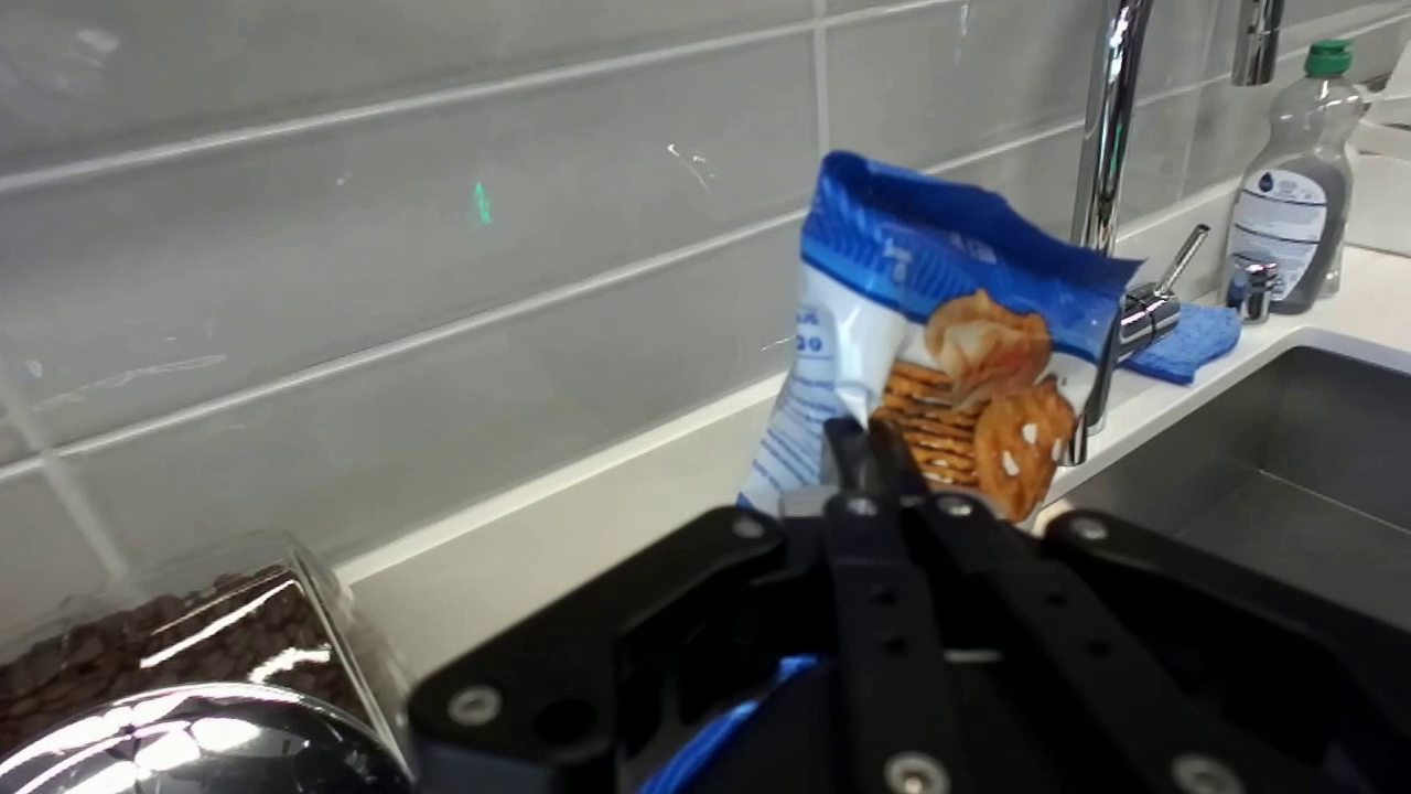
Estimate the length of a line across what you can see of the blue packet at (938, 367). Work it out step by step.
True size ≈ 6.6 cm
Edges: (797, 329), (1081, 407)
Size in pixels = √((1081 − 797)² + (407 − 329)²) = 295 px
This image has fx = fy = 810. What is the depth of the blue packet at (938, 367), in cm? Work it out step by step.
Depth = focal length × true size / size in pixels = 810 × 6.6 / 295 = 18.1 cm
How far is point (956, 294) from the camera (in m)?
0.167
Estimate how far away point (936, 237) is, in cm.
16.5
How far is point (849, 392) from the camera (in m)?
0.165
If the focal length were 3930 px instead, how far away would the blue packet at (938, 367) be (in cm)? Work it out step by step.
Depth = focal length × true size / size in pixels = 3930 × 6.6 / 295 = 87.9 cm
